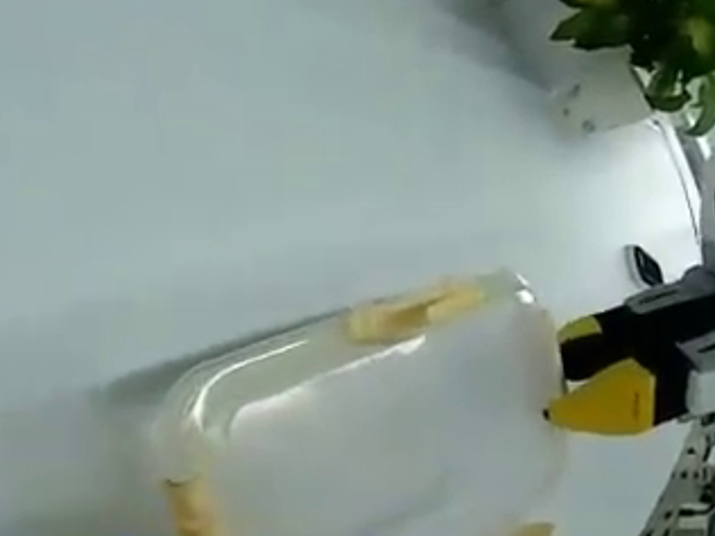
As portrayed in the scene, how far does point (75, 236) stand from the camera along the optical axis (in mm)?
164

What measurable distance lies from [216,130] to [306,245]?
7.2cm

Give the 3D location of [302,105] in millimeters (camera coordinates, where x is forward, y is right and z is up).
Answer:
(259, -28, 93)

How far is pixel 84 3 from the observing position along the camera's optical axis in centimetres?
19.4

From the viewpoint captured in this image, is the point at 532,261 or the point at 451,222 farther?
the point at 532,261

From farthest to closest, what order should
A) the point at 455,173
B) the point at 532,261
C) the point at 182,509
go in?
1. the point at 532,261
2. the point at 455,173
3. the point at 182,509

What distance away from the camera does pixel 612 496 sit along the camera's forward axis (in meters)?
0.383

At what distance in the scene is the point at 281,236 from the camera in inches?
8.84

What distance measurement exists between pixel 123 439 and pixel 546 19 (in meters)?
0.566

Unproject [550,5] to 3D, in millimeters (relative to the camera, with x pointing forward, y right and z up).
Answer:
(458, 232, 303)

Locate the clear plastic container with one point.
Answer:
(349, 439)

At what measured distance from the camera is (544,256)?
0.383 m

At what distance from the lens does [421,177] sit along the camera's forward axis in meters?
0.306

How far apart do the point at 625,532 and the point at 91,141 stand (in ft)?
1.861

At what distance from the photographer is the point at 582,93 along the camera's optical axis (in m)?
0.468

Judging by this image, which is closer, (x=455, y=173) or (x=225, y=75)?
(x=225, y=75)

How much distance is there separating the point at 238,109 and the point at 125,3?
3.59 inches

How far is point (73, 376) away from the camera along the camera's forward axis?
0.490ft
